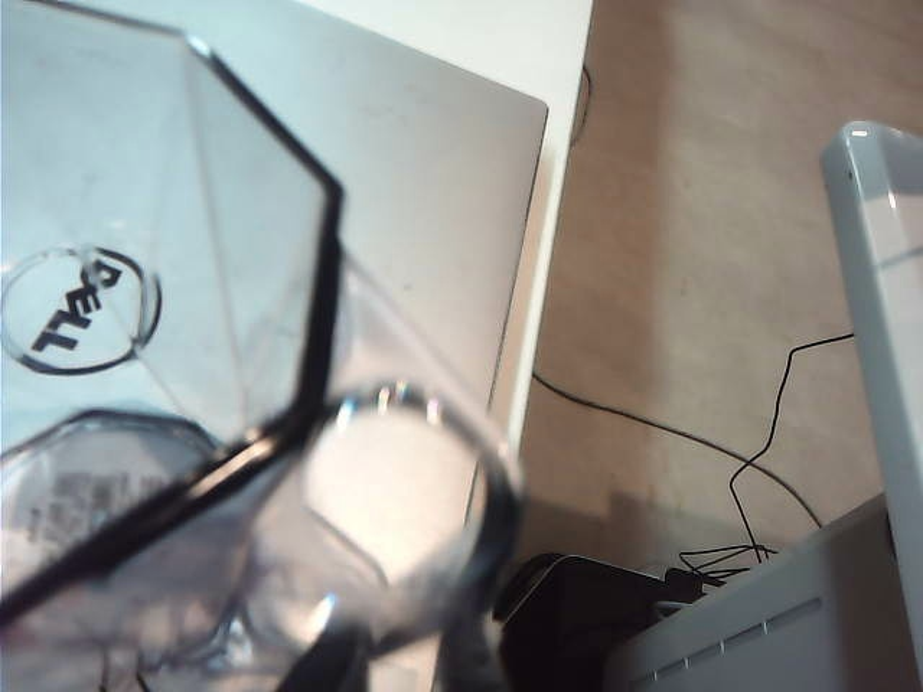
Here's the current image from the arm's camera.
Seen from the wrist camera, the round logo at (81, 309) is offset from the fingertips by 9 centimeters left.
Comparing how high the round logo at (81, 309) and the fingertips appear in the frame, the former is higher.
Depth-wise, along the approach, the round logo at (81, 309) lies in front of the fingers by 9 centimeters.
